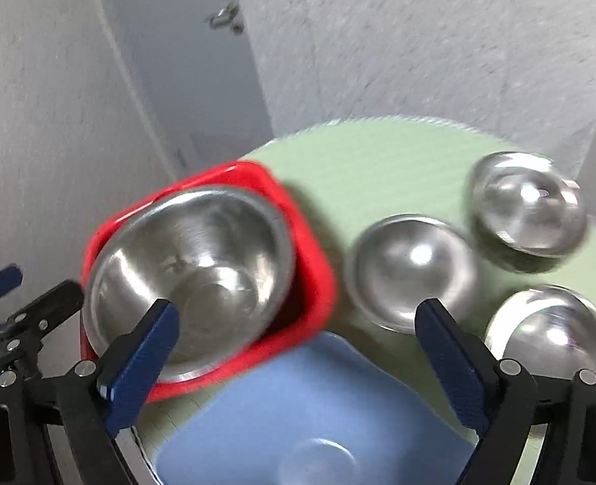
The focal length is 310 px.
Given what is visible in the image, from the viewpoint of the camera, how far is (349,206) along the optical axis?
35.8 cm

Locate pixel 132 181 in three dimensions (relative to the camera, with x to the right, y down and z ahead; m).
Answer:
(-0.964, -0.339, 1.626)

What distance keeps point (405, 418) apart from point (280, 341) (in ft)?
0.360

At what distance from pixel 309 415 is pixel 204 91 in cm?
137.2

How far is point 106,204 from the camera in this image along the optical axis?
1.522 metres

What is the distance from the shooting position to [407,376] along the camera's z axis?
8.97 inches

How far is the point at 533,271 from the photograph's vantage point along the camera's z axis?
0.254 metres

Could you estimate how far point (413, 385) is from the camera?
22.1 centimetres

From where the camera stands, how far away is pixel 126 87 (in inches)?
53.59

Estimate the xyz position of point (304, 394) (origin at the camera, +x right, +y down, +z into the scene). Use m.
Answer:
(0.005, 0.117, 0.220)

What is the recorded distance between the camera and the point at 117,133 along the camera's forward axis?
4.683 ft

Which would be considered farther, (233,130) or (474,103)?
(233,130)

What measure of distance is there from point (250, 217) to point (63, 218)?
5.166 ft

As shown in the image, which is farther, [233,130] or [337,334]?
[233,130]

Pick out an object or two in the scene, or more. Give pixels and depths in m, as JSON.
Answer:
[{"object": "red tray", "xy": [312, 266], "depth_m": 0.232}, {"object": "large steel bowl", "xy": [187, 274], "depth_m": 0.293}, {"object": "green table", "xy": [382, 164], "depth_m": 0.397}, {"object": "blue plate", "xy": [312, 435], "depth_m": 0.206}]

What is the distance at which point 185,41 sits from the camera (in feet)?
3.431

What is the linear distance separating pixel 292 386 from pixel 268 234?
0.122 meters

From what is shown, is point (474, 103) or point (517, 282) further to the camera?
point (474, 103)
